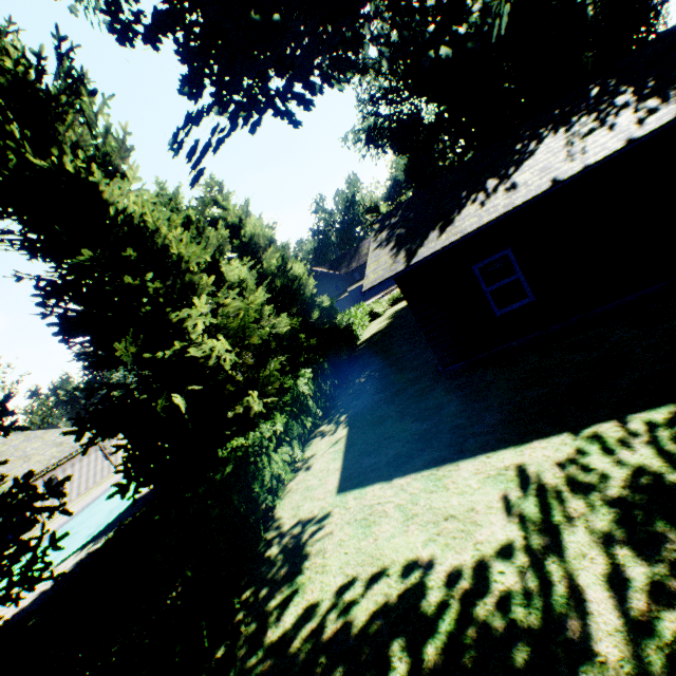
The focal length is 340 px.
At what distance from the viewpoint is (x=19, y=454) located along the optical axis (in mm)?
28578

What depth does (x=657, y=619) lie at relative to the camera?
9.71 ft

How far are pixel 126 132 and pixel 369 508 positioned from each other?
12.7 metres

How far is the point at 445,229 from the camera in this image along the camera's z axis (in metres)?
9.02

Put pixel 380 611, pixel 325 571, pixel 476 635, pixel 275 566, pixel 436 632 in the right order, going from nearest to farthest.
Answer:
1. pixel 476 635
2. pixel 436 632
3. pixel 380 611
4. pixel 325 571
5. pixel 275 566

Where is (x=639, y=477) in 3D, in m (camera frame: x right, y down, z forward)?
(3.77, 1.75, 4.23)

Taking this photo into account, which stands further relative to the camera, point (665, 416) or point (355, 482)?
point (355, 482)

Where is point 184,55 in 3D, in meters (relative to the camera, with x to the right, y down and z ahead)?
(-3.21, -5.91, 7.07)

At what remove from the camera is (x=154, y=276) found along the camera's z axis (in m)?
10.9

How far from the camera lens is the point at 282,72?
798cm

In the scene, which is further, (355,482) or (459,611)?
(355,482)

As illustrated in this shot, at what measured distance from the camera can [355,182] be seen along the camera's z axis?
258ft

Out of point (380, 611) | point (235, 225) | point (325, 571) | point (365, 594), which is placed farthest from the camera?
point (235, 225)

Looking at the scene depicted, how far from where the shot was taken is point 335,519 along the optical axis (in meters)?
6.76

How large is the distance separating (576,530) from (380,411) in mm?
6807

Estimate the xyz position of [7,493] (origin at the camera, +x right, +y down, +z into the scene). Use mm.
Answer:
(-8133, 3839, 8328)

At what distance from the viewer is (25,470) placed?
88.6ft

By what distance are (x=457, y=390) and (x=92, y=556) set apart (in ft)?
47.0

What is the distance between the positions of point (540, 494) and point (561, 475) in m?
0.44

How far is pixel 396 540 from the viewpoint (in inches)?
212

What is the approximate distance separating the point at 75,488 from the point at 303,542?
3253cm

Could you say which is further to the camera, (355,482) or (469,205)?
(469,205)

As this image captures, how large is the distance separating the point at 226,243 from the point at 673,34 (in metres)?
16.8
